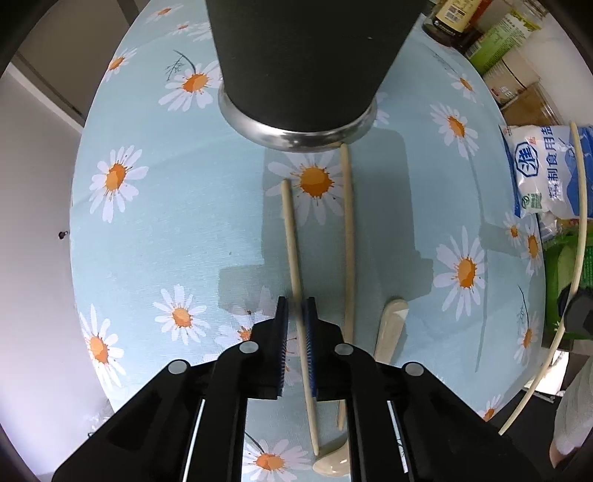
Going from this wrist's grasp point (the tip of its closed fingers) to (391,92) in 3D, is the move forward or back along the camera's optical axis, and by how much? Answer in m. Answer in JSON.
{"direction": "forward", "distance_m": 0.019}

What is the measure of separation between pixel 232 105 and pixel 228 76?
0.098 feet

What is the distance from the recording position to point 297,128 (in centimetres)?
12.4

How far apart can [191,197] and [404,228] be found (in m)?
0.138

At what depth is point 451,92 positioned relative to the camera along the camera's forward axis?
0.520 ft

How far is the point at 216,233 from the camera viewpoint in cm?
12.9

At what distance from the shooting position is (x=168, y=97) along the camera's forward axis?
5.28 inches

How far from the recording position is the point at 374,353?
129mm

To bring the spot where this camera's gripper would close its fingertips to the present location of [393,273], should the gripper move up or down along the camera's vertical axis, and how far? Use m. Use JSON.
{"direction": "up", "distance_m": 0.019}

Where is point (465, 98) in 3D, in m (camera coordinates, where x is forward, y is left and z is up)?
(0.160, -0.185, 0.165)

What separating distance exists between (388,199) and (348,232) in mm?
37

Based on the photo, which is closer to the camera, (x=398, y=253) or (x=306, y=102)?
(x=306, y=102)

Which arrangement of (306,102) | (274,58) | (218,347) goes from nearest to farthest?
(274,58), (306,102), (218,347)

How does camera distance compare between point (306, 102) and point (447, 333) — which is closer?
point (306, 102)

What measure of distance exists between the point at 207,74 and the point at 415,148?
0.177 meters

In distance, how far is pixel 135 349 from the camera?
11.7cm

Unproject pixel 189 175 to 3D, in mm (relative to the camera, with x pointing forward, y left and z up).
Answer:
(131, 70, 47)

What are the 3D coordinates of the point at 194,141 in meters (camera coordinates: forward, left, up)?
(0.133, 0.071, 0.073)

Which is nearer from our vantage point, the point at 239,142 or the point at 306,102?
the point at 306,102

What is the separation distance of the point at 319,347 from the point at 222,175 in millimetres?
112

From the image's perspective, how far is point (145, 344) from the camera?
0.119m

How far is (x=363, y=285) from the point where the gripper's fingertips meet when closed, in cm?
4.2

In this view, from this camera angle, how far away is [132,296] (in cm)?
12.1

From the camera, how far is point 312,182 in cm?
13.6

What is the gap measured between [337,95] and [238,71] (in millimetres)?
52

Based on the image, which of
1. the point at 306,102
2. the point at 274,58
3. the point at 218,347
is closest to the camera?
the point at 274,58

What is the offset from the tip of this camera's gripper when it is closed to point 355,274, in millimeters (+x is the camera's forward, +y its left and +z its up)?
(3, -35, 19)
